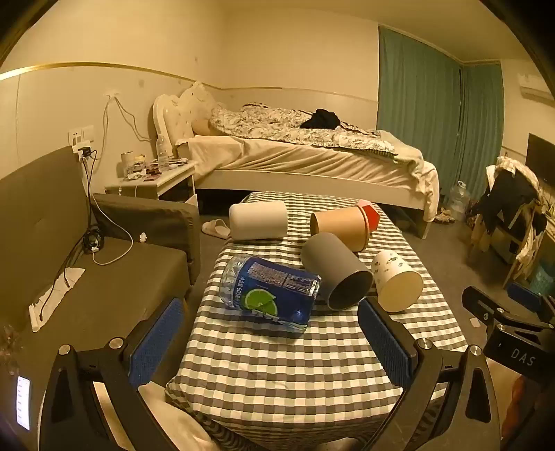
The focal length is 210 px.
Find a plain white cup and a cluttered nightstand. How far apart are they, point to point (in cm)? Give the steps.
Plain white cup: at (258, 220), depth ≈ 37.1 cm
Cluttered nightstand: at (158, 179), depth ≈ 89.2 cm
Offset across the image ≈ 56.8 cm
Depth offset = 89.2 - 37.1 = 52.1 cm
Distance = √(offset across the image² + depth offset²) = √(56.8² + 52.1²) = 77.1 cm
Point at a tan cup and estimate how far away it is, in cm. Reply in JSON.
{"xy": [342, 226], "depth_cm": 33.3}
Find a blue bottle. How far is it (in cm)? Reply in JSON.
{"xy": [271, 293], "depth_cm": 21.9}
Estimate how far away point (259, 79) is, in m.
2.16
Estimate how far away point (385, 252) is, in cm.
29.6
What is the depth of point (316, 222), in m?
0.36
